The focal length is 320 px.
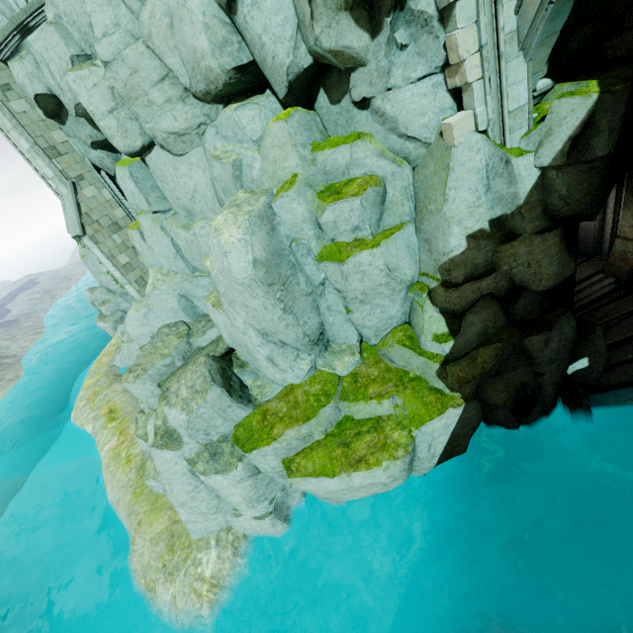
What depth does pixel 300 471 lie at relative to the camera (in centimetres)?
847

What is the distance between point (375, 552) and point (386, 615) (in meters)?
1.33

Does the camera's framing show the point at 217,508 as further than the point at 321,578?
Yes

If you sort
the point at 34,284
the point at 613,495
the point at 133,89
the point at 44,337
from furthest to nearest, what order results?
the point at 34,284 > the point at 44,337 > the point at 133,89 > the point at 613,495

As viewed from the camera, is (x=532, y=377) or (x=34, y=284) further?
(x=34, y=284)

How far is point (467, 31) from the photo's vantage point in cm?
541

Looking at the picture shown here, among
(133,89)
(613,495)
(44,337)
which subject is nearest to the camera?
(613,495)

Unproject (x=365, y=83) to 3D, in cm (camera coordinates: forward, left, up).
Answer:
(678, -105, 499)

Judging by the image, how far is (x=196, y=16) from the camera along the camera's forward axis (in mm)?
6969

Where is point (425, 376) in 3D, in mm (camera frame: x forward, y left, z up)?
(8531, -2946, -1613)

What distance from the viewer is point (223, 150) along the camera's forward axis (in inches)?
361

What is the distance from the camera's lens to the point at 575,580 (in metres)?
6.93

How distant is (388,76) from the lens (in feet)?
21.0

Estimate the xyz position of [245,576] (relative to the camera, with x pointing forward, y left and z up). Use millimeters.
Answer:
(9445, 2110, -7748)

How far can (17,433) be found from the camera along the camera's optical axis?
25.9m

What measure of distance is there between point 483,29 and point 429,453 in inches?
364

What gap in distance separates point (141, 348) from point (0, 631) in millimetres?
14445

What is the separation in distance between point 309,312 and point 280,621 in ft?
27.8

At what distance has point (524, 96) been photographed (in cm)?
592

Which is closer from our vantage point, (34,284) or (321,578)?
(321,578)

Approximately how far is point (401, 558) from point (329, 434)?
12.3 feet

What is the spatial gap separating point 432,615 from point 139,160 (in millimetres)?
16463

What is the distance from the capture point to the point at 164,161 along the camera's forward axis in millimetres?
10477
